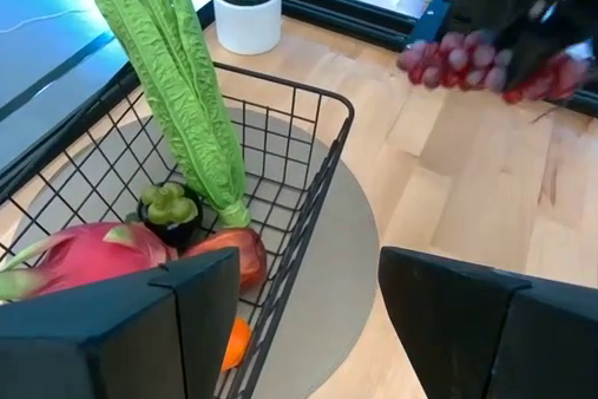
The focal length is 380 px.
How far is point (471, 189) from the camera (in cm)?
44.8
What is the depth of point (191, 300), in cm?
6.8
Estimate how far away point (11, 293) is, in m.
0.222
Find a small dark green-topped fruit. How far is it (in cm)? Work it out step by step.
Position in the image: (169, 210)
Endpoints: (143, 194), (197, 228)
Size in pixels = sqrt((197 - 143)**2 + (228 - 194)**2) = 64 px
Physical size ~ 5.6 cm
Distance from the camera = focal length * physical size / size in pixels = 380 * 5.6 / 64 = 33.2 cm
